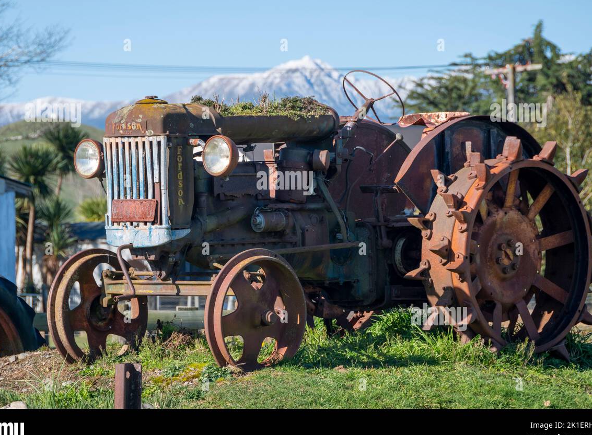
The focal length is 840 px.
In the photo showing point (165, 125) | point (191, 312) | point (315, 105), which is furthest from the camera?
point (191, 312)

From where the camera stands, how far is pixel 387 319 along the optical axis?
9101 mm

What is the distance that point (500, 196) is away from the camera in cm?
924

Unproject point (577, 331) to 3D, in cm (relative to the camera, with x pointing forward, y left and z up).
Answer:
(984, -328, -133)

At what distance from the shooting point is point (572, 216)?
9505mm

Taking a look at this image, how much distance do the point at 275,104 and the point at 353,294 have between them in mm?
2253

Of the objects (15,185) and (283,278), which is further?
(15,185)

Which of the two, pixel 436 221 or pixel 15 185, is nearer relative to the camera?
pixel 436 221

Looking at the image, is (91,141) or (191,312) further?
(191,312)

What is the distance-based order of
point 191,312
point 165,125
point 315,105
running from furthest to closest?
point 191,312 > point 315,105 > point 165,125

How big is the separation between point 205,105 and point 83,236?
24541mm

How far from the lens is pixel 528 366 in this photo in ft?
27.3

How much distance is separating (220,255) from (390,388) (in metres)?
2.03

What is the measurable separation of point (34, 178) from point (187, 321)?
64.1 feet

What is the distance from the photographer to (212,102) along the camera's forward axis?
837 centimetres

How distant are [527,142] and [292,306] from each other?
3.87 m

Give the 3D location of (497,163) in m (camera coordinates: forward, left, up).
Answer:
(8.65, -2.08, 0.56)

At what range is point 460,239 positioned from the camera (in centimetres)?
813

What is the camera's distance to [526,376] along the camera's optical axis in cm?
786

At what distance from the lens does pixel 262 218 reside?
315 inches

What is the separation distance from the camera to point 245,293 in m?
7.36

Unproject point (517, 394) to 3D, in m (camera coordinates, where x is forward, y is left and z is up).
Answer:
(6.99, -1.83, -1.47)

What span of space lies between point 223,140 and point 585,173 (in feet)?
14.9
